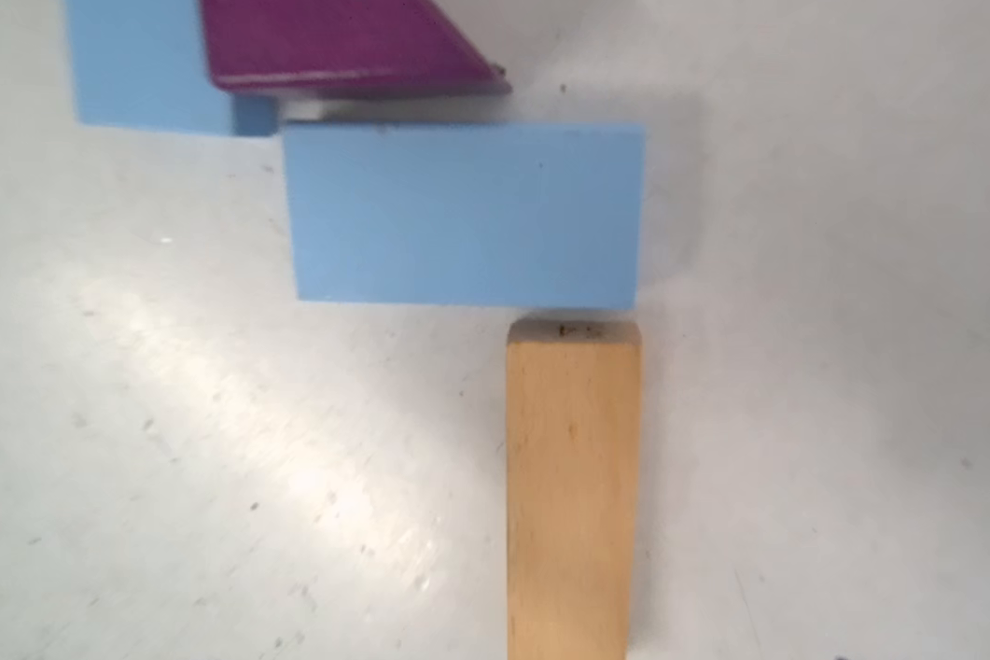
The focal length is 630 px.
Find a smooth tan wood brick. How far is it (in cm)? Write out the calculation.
Location: (570, 512)
Edge pixels: (507, 514), (636, 514)
Apparent span = 636 - 507 = 129 px
True span ≈ 2.4 cm
Distance from the camera = focal length · true span / apparent span = 630 · 2.4 / 129 = 11.7 cm
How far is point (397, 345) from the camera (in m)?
0.13
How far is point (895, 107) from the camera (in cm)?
10.8
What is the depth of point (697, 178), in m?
0.11
